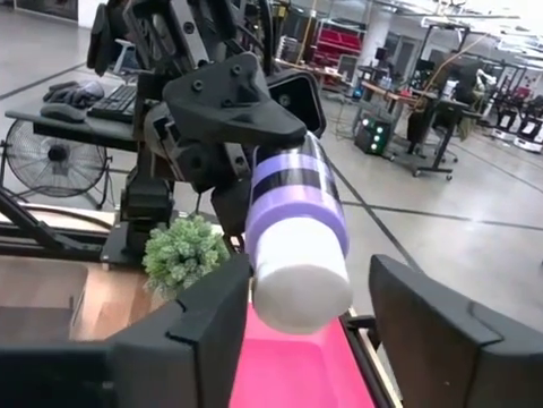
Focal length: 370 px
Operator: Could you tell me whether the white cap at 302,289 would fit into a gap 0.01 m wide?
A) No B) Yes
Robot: A
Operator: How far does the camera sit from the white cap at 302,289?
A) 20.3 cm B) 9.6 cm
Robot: B
